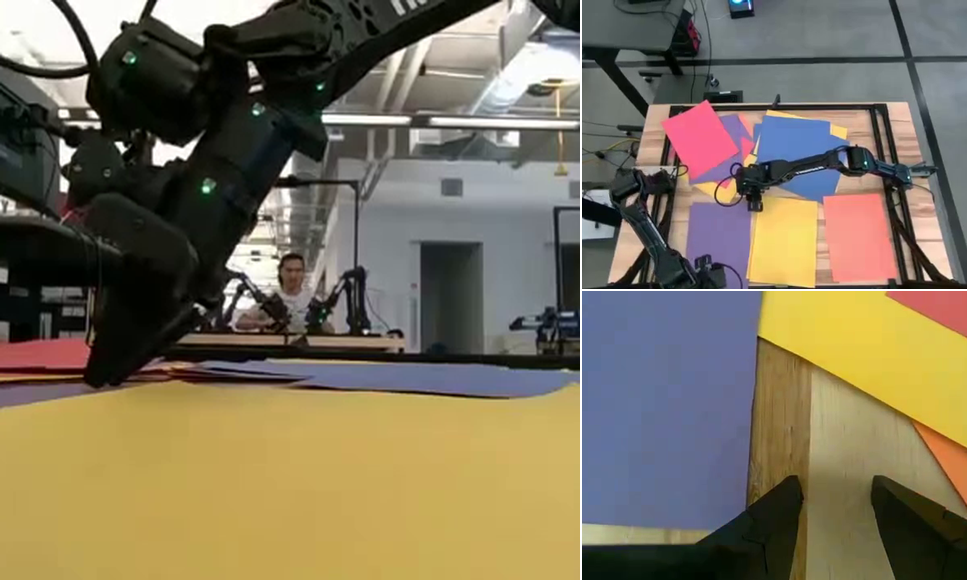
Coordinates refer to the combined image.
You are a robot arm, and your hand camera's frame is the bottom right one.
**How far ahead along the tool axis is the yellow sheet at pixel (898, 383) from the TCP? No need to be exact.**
2 cm

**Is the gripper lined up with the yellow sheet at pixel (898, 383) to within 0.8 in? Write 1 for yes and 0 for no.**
0

